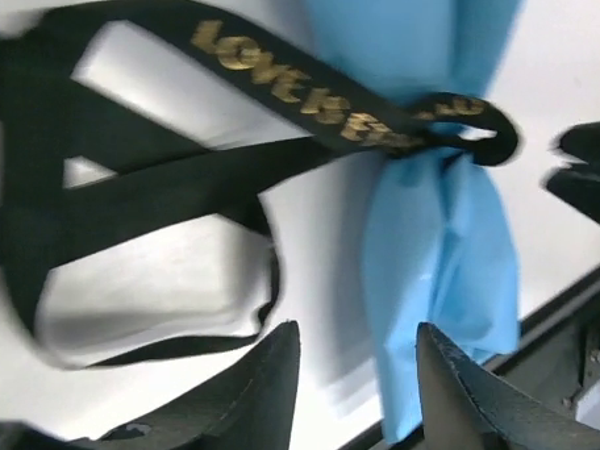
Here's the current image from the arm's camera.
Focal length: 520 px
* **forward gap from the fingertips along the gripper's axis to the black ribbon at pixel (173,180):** 6.9 cm
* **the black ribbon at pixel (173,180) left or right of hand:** left
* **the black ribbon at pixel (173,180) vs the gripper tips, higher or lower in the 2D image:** higher
